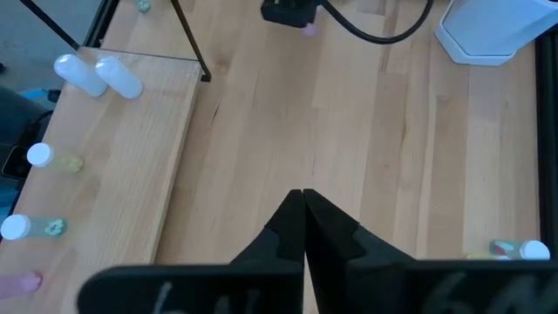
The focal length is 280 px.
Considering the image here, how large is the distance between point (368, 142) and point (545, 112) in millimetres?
260

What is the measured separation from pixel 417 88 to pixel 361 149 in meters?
0.136

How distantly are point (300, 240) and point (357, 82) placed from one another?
1.380ft

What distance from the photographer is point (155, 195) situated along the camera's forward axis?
369 millimetres

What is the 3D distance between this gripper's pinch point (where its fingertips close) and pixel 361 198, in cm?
31.4

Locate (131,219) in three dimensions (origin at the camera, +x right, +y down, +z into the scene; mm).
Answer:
(-189, 80, 362)

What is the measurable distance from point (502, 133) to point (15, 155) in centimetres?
69.6

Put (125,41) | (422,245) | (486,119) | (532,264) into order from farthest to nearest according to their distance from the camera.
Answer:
(125,41) → (486,119) → (422,245) → (532,264)

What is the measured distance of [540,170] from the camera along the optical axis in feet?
1.302

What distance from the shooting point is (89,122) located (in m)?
0.398

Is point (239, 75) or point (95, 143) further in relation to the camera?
point (239, 75)

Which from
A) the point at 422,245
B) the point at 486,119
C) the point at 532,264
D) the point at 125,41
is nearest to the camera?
the point at 532,264

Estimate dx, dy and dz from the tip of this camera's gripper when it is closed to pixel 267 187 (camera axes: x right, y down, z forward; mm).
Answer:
(-26, 26, 301)

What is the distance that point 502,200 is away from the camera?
391 mm

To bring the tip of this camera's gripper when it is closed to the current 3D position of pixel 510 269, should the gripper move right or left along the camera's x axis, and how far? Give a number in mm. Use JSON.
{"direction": "right", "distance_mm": 18}

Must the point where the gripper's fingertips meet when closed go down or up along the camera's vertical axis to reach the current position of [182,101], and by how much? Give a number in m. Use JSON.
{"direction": "up", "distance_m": 0.097}

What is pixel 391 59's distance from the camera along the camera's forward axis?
1.489 ft

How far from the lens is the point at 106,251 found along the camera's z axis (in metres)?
0.352

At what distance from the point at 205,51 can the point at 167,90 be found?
4.35 inches

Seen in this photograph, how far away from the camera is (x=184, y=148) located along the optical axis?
1.414ft

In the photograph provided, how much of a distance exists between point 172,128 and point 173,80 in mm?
74

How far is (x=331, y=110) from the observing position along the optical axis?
437 mm

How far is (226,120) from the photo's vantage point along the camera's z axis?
1.442 feet

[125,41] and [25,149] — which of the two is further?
[125,41]

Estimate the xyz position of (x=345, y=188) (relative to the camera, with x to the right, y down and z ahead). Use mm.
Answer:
(97, 46, 406)

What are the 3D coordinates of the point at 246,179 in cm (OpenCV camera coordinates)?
(-4.6, 3.2, 41.5)
